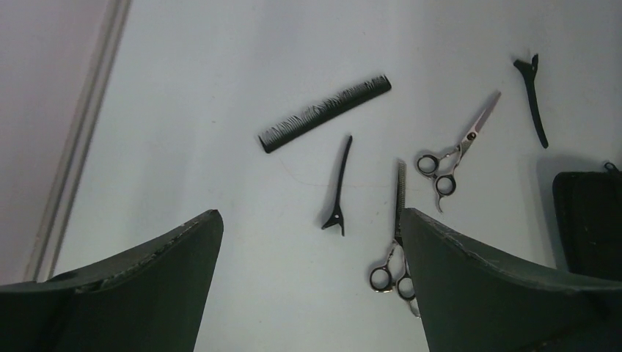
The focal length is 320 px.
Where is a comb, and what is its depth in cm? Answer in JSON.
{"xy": [282, 133], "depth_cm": 37.1}
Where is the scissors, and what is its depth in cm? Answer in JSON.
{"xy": [444, 180], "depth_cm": 36.2}
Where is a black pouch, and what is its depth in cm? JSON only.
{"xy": [586, 191], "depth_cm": 34.1}
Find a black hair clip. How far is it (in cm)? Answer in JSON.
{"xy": [527, 69], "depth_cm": 38.5}
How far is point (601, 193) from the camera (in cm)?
34.3
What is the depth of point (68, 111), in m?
0.421
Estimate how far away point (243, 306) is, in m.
0.334
